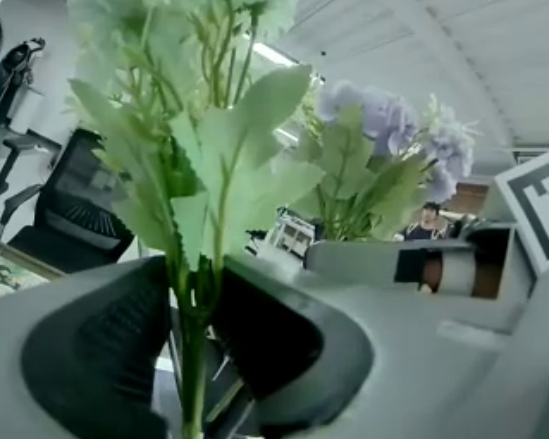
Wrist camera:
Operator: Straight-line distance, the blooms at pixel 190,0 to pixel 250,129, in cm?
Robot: 5.4 cm
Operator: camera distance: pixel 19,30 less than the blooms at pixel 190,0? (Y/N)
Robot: N
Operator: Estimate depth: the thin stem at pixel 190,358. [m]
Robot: 0.112 m
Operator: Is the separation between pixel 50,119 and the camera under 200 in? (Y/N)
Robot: Y
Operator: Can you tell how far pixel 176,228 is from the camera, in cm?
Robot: 9.2 cm
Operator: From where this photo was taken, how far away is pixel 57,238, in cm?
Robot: 94.0 cm
